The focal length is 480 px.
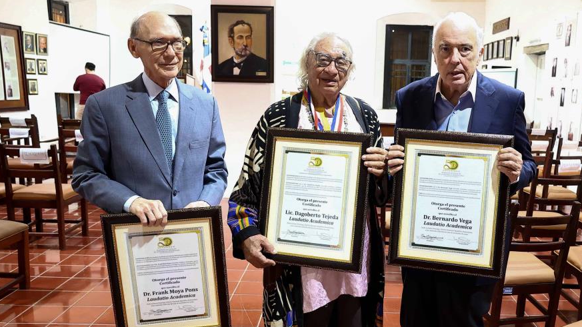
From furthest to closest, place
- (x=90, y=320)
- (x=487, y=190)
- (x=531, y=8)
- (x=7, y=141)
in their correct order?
(x=531, y=8)
(x=7, y=141)
(x=90, y=320)
(x=487, y=190)

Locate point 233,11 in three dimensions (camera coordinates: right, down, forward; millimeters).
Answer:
(-729, -1933, 6072)

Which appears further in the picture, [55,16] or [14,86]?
[55,16]

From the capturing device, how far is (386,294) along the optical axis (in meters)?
3.64

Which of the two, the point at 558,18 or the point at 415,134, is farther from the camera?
the point at 558,18

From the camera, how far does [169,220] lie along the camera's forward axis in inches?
62.1

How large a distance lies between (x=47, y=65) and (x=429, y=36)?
9.18m

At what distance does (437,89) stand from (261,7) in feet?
15.3

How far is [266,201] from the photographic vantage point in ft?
5.44

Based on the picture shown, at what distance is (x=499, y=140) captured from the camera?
5.19 ft

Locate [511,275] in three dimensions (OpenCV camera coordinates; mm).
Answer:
(1317, 669, 2850)

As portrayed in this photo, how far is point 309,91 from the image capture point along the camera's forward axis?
5.90 feet

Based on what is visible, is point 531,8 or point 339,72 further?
point 531,8

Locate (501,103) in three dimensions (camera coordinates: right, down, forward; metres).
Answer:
(0.78, -0.22, 1.76)

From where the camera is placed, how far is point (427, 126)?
1.83m

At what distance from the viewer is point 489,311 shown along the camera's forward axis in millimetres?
3187

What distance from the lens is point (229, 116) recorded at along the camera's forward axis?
20.7 ft

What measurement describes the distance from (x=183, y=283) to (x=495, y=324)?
2006 millimetres

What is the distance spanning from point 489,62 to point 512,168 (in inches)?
388

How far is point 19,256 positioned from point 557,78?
7.63 metres

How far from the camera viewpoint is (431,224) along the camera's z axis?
1.64 meters

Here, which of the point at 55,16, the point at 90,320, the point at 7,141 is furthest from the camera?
the point at 55,16

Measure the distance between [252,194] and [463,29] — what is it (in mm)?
955
